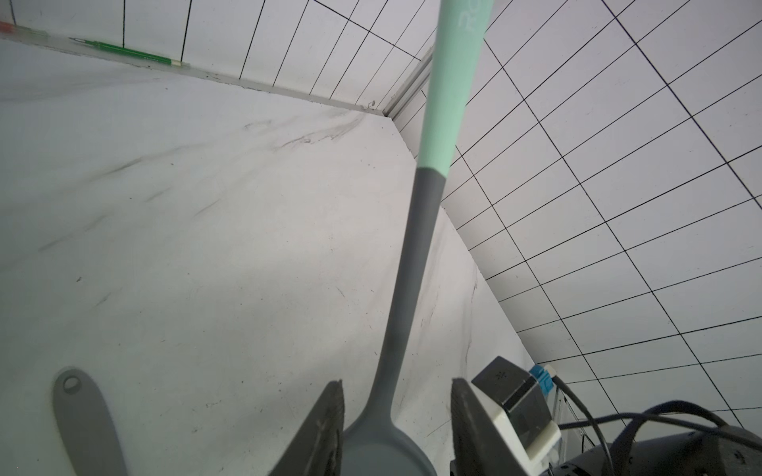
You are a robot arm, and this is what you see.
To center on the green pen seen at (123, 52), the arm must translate left.
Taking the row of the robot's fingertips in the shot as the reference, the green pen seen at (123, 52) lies above it.
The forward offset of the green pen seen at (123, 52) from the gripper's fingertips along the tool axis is 29.1 centimetres.
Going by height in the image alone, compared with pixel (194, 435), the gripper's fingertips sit higher.
